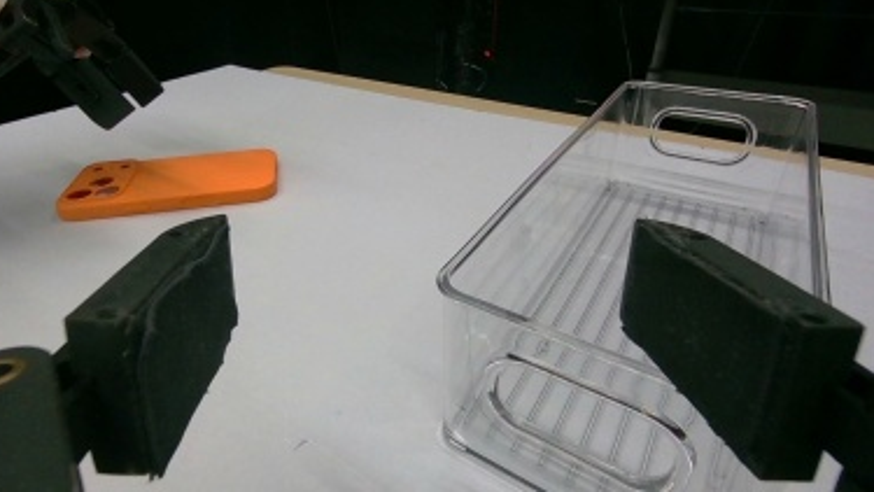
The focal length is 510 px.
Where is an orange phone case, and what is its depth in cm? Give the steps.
Position in the image: (122, 187)
Edge pixels: (62, 193), (275, 172)
Span in the image = sqrt((275 - 62)**2 + (193 - 172)**2) = 214 px
Real span ~ 15.1 cm
Distance from the camera = focal length * real span / span in the image = 510 * 15.1 / 214 = 36.0 cm
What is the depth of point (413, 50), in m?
1.757
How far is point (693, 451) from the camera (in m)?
0.120
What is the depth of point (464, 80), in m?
2.166
